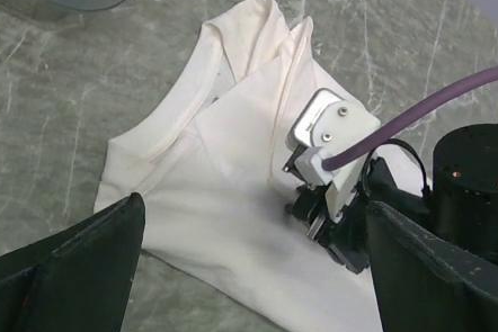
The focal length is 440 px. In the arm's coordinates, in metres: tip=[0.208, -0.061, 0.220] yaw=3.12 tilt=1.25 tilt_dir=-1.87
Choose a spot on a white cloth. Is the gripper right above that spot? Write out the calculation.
White cloth: pixel (204, 159)
Where the gripper would land: (71, 240)
Error right in the image ≈ 0.098 m
Error up in the image ≈ 0.075 m
Image right, in the arm's axes = (cos(yaw), sin(yaw)) = (cos(3.12), sin(3.12)) = (-1.000, 0.022)
Image up, in the arm's axes = (-sin(yaw), cos(yaw)) = (-0.022, -1.000)
Move = error right · image right + error up · image up = 0.098 · (-1.000, 0.022) + 0.075 · (-0.022, -1.000) = (-0.100, -0.073) m
Goal = tip + move = (0.208, -0.061) + (-0.100, -0.073) = (0.108, -0.134) m
Distance to move = √((-0.100)² + (-0.073)²) = 0.124 m
Lined up (within 0.02 m)? 0.124 ≥ 0.02, so no
